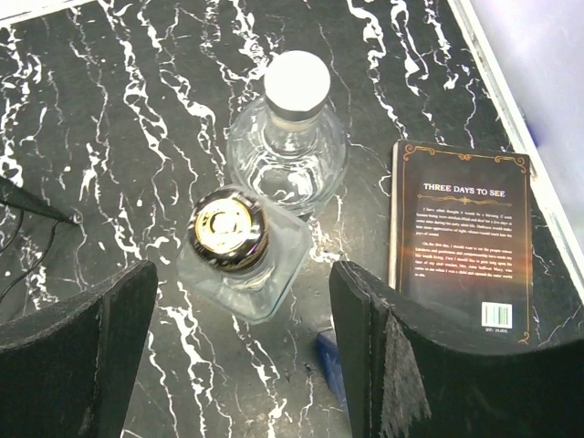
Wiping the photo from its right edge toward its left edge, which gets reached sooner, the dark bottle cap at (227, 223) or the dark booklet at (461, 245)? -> the dark booklet
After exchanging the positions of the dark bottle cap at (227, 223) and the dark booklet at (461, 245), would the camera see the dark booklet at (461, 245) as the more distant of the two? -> no
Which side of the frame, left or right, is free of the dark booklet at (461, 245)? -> left
